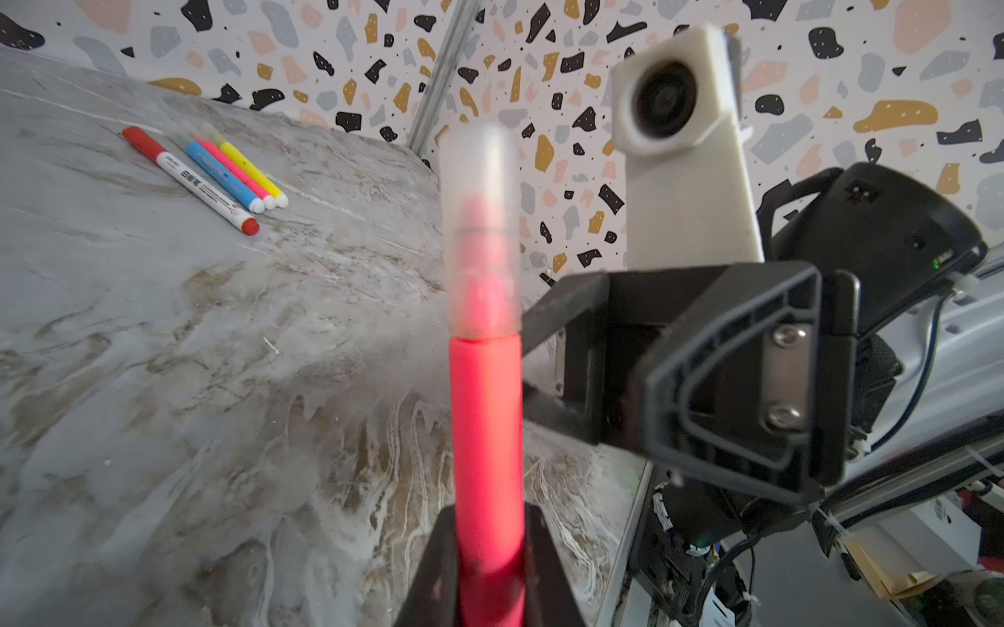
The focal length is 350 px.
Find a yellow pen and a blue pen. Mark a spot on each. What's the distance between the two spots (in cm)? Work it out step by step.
Yellow pen: at (228, 149), depth ≈ 39.5 cm
Blue pen: at (183, 136), depth ≈ 37.9 cm
Offset across the image ≈ 3.7 cm
Depth offset = 39.5 - 37.9 = 1.6 cm
Total distance = √(offset across the image² + depth offset²) = √(3.7² + 1.6²) = 4.0 cm
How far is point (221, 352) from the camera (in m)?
0.252
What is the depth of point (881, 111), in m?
0.470
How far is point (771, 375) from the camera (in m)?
0.106
